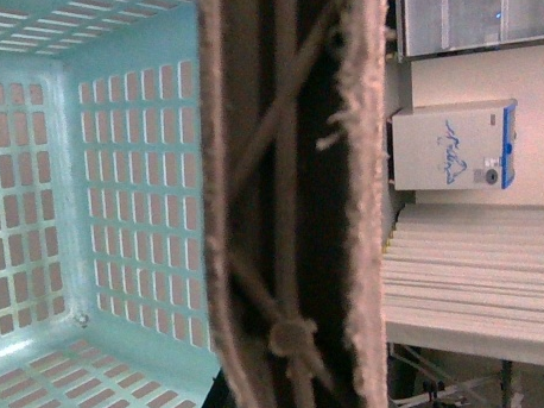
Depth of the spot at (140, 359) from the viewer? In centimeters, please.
The camera is 31.8 centimetres from the spot at (140, 359).
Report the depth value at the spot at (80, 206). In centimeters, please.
It's roughly 33.0 centimetres from the lens.
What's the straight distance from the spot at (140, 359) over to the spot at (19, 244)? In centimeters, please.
Approximately 11.5 centimetres.
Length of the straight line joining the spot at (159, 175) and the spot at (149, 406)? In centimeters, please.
It comes to 14.1 centimetres.
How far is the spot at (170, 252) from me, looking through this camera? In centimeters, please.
Looks like 29.6 centimetres.
